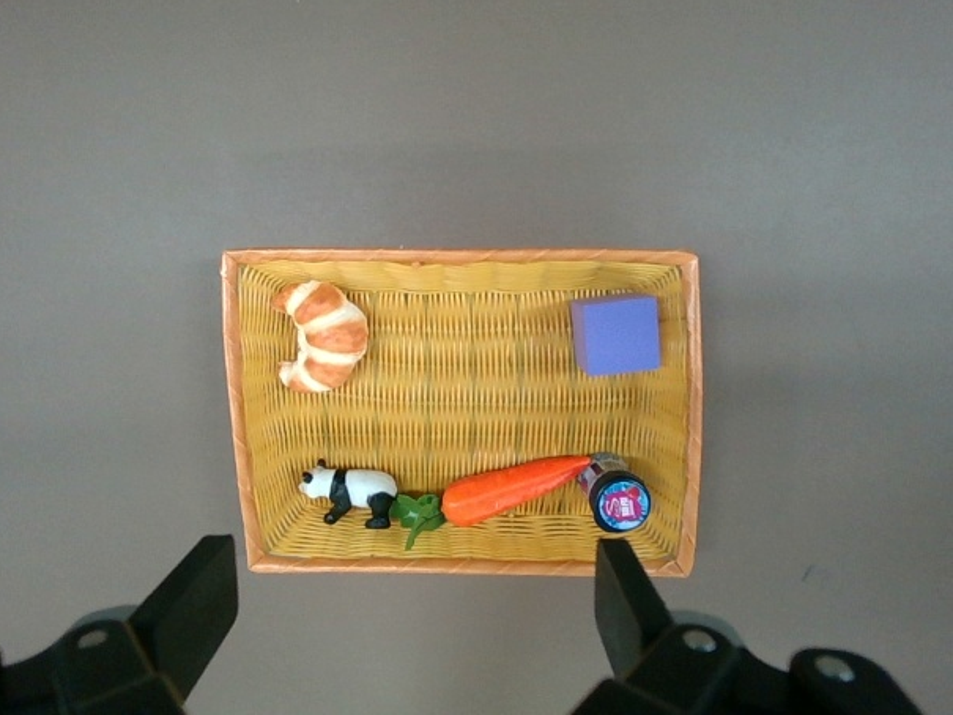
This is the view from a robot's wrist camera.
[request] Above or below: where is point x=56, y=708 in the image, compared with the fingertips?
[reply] below
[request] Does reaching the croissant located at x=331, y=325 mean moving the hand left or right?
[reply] left
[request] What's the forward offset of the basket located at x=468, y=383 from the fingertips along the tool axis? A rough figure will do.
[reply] 41 cm
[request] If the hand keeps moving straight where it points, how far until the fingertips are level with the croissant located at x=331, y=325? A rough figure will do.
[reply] 36 cm
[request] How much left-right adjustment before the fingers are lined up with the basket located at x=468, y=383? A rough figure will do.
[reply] right: 2 cm
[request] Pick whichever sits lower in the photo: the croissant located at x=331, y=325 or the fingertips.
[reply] the fingertips
